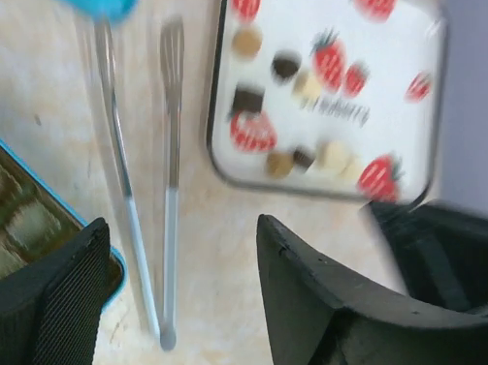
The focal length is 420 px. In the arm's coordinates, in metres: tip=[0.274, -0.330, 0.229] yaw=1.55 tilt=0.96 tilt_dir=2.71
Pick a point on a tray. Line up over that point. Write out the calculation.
Tray: at (323, 112)
Going straight down, the gripper lands at: (52, 190)
Gap right in the picture: about 0.298 m
Gap up in the picture: about 0.079 m
Picture right, in the arm's axes = (cos(yaw), sin(yaw)) = (cos(1.55), sin(1.55)) = (0.021, 1.000)
Picture up, in the arm's axes = (-sin(yaw), cos(yaw)) = (-1.000, 0.021)
Move = gap right * picture right + gap up * picture up = 0.298 * (0.021, 1.000) + 0.079 * (-1.000, 0.021) = (-0.073, 0.300) m
Target = tip + move = (0.274, -0.330) + (-0.073, 0.300) = (0.201, -0.030) m
Length of the move = sqrt((-0.073)^2 + 0.300^2) = 0.309 m
Lined up before the move (within 0.02 m)? 0.309 >= 0.02, so no
